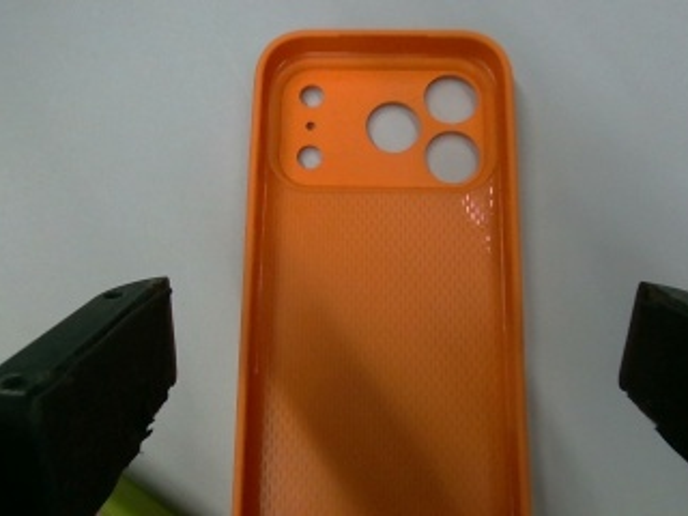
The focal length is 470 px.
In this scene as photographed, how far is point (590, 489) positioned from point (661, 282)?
6.3cm

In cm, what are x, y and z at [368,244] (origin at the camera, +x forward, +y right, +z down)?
(14.3, 0.8, -0.4)

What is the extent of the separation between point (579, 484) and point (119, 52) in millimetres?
198

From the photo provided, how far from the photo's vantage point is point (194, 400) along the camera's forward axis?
13.6 centimetres

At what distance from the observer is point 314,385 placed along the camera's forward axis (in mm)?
135

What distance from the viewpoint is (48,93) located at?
15.8cm

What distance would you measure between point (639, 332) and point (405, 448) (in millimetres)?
72

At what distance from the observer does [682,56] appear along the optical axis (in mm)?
153

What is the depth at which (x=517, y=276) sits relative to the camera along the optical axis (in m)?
0.138

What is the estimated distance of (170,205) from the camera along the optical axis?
14.8cm

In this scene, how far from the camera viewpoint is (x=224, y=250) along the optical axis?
14.5cm

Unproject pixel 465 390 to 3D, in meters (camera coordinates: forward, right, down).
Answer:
(0.133, 0.035, 0.038)

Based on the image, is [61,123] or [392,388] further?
[61,123]

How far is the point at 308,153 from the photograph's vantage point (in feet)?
0.492

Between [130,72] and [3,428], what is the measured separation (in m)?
0.137

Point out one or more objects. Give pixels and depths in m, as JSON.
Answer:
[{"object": "orange phone case", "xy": [381, 323], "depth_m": 0.138}]

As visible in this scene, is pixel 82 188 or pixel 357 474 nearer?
pixel 357 474
